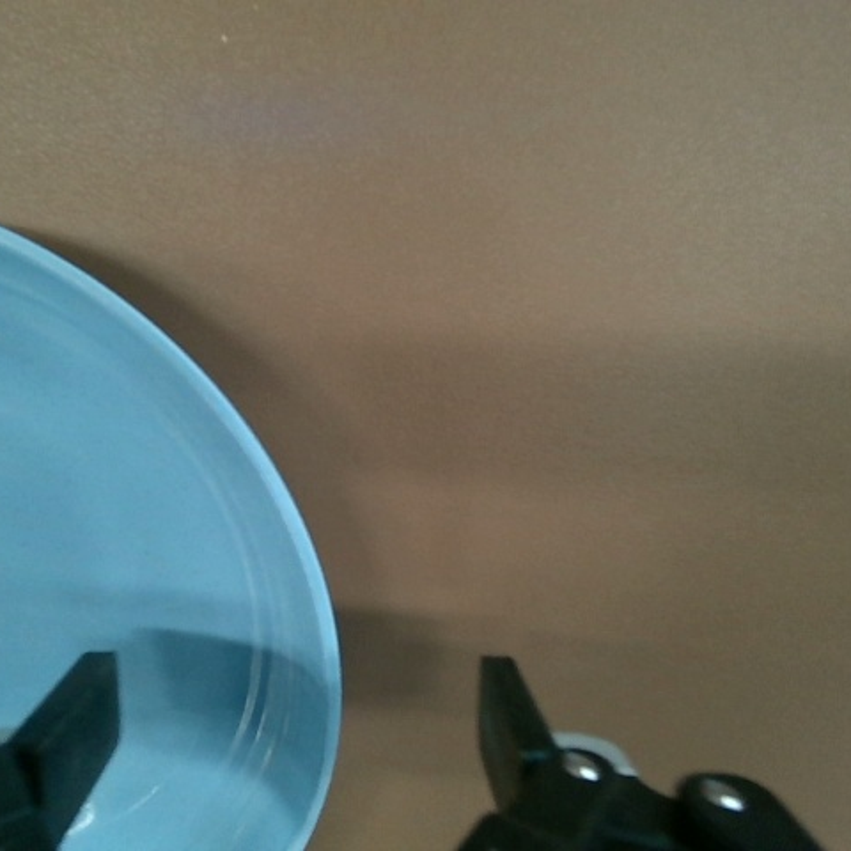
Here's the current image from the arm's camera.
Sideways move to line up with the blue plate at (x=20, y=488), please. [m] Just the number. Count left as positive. 0.063
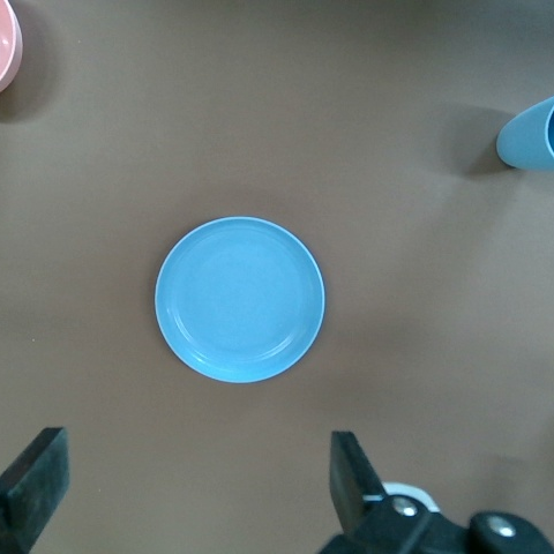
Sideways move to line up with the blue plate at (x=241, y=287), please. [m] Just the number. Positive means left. -0.025
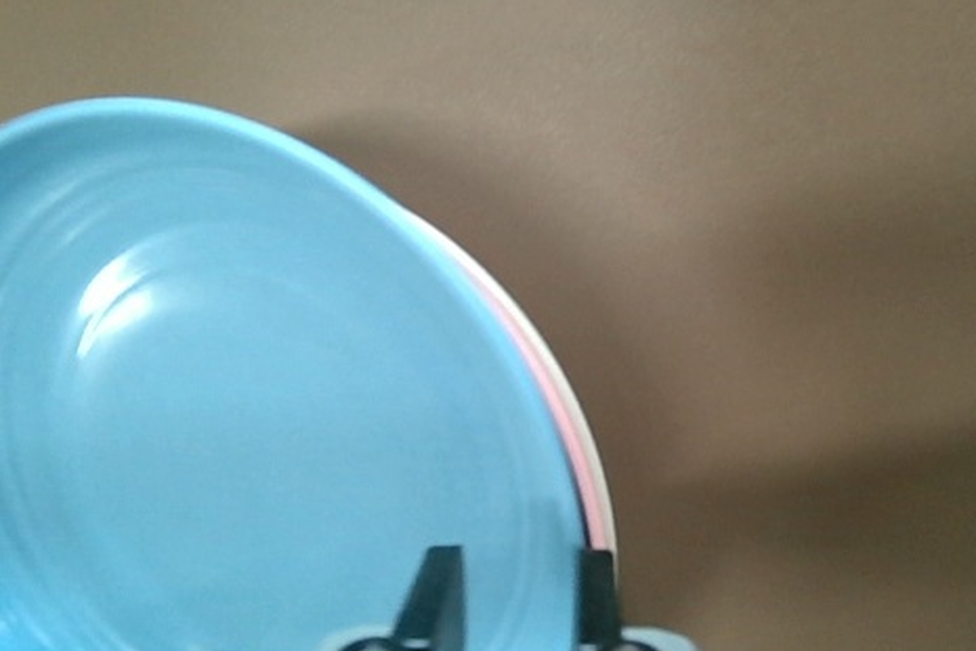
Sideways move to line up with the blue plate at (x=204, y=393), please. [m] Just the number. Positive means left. 0.089
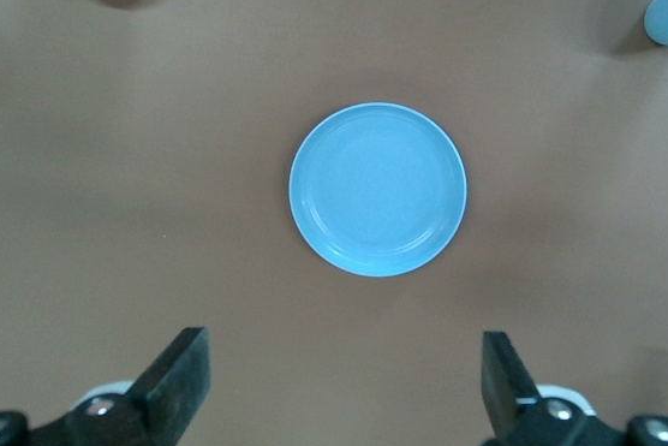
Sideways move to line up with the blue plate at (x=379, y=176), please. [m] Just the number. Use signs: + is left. -0.013
